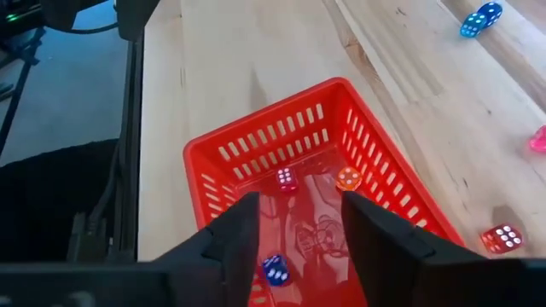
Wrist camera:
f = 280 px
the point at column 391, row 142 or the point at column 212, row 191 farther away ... point at column 212, row 191
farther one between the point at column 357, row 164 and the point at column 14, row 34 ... point at column 14, row 34
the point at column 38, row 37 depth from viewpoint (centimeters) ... 205.1
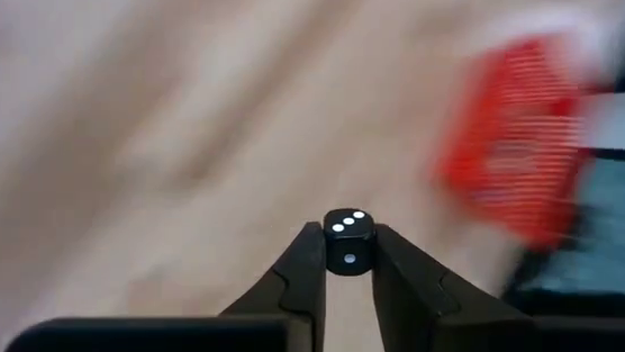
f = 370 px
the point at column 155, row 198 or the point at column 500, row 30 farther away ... point at column 500, row 30
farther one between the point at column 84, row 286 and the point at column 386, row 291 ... point at column 84, row 286
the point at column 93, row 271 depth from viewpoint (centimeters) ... 17.9
